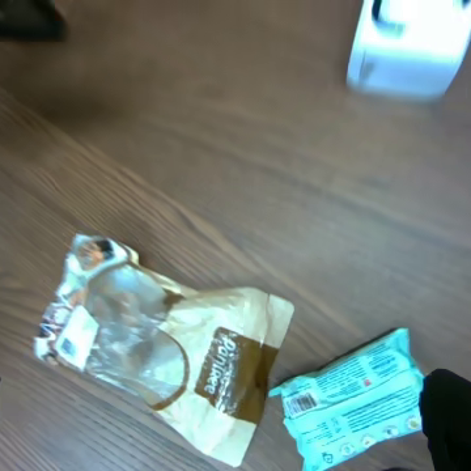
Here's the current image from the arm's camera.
I need to point straight at the packet at x=351, y=403. How much left/right, how much up/down?
Answer:
10.9 cm right and 20.4 cm down to line up with the packet at x=351, y=403.
how far forward along the gripper's axis is the packet at x=351, y=403 relative to the finger tips
Answer:
19.1 cm.
